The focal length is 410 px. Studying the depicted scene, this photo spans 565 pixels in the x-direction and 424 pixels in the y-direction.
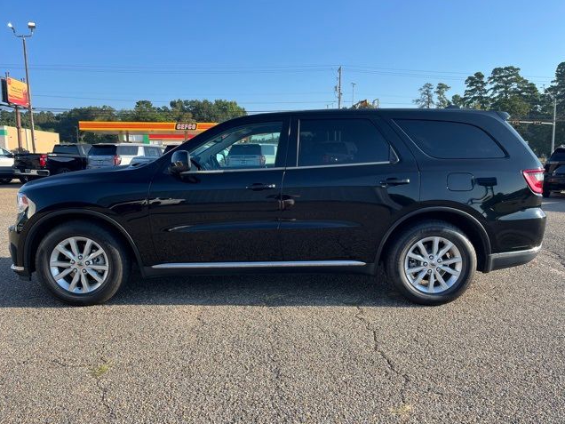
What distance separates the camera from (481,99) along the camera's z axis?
77.2 meters

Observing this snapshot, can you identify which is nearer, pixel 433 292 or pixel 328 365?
pixel 328 365

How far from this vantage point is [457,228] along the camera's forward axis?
392 centimetres

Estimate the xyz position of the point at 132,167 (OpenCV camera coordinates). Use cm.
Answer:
(-146, -43, 397)

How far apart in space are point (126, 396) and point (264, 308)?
1.56 meters

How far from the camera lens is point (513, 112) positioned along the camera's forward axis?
65.2 metres

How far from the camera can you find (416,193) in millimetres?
3776

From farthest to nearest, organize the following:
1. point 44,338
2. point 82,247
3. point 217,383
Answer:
point 82,247, point 44,338, point 217,383

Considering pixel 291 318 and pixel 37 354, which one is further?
pixel 291 318

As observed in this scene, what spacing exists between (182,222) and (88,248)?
3.04ft

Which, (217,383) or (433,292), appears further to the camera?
(433,292)

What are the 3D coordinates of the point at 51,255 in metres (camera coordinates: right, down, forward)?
(-2.16, 0.41, 3.81)

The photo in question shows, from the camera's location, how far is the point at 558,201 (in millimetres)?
12417

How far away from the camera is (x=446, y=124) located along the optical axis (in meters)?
3.95

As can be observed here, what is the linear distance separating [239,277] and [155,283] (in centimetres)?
94

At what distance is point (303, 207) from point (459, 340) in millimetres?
1686

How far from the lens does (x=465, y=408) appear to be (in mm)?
2390

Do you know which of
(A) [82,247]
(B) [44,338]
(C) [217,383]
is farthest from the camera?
(A) [82,247]

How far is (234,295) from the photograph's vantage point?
4.14 meters

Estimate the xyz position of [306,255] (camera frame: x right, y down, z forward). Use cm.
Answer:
(22, 41, 385)

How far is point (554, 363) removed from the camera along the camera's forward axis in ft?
9.42

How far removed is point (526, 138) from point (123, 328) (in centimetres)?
7516

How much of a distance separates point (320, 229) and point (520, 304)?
207 cm
